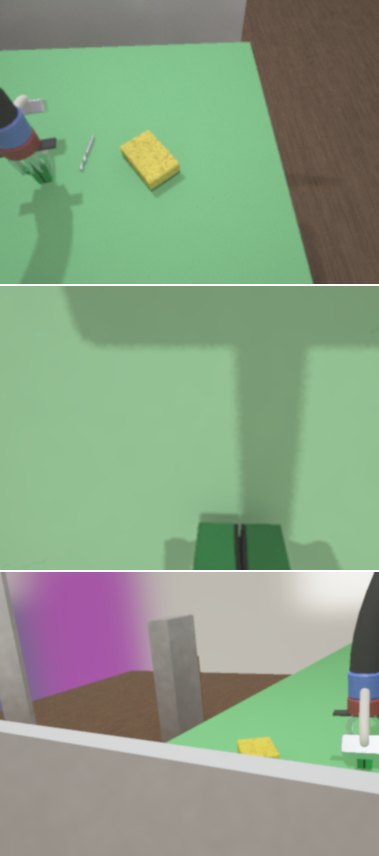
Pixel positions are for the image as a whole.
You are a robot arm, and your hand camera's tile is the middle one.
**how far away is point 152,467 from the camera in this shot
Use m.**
0.105 metres

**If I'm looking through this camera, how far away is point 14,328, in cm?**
8.1 centimetres

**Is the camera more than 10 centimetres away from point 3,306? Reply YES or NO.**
NO

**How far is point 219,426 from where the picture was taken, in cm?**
9.5 centimetres

